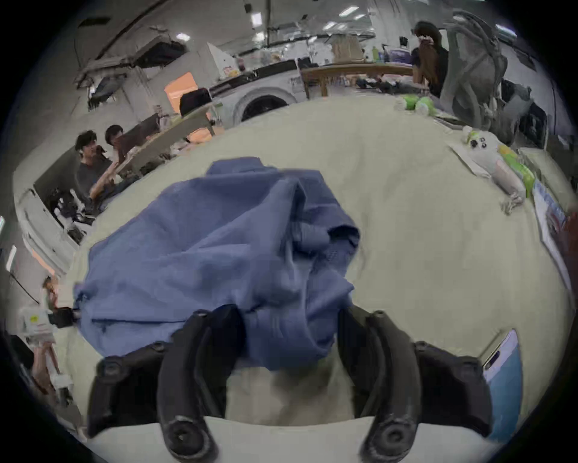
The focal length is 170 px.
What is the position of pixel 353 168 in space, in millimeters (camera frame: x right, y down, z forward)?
(73, -71, 176)

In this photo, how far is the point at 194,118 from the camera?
83.3 centimetres

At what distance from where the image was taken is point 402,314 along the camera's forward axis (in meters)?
0.084

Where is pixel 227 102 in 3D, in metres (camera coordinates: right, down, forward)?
(-0.389, -0.821, 0.836)

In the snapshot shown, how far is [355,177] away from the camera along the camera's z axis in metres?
0.165

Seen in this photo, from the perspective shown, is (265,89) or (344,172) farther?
(265,89)

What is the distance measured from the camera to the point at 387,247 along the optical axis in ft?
0.371

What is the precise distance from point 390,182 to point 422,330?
137 mm

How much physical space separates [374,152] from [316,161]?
80mm

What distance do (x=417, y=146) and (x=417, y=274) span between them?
0.212 m

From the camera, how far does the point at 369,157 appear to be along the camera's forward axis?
18.6 cm

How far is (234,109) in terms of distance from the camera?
2.921 feet

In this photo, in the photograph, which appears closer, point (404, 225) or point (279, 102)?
point (404, 225)

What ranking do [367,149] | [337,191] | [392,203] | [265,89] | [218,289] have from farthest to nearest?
[265,89] → [367,149] → [337,191] → [392,203] → [218,289]

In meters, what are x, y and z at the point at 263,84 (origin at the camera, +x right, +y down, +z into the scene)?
(-0.155, -0.911, 0.794)

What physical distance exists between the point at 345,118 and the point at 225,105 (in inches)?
37.02

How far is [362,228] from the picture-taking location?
0.127 meters

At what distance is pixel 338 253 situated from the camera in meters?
0.115

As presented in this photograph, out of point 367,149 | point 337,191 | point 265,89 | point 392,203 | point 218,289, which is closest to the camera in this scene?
point 218,289

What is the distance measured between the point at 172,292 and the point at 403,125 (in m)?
0.438

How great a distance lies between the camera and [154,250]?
151mm

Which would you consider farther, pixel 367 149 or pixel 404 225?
pixel 367 149

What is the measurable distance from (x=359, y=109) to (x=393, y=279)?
1.471 ft
